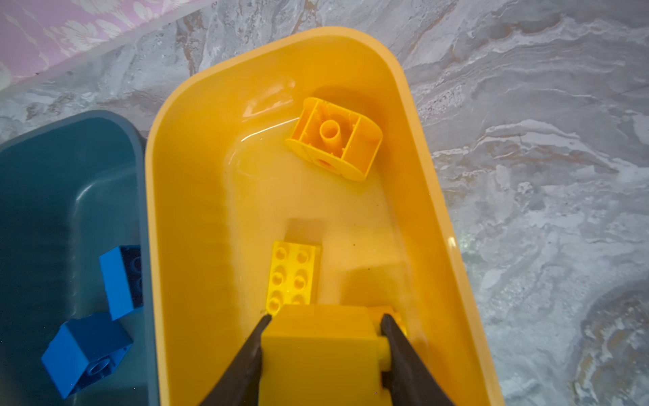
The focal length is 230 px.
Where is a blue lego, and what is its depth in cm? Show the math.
Pixel: (86, 350)
Edge pixels: (70, 320), (101, 378)
Apparent size = sqrt((101 - 70)^2 + (378 - 320)^2) = 66 px
Real size: about 5.2 cm
Distance = focal length * real size / apparent size = 230 * 5.2 / 66 = 18.1 cm
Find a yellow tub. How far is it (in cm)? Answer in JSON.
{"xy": [235, 195], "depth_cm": 19.6}
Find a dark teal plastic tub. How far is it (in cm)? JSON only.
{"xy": [73, 203], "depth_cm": 22.3}
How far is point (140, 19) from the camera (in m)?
0.270
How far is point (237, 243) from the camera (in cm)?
19.0
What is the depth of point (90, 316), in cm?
19.2
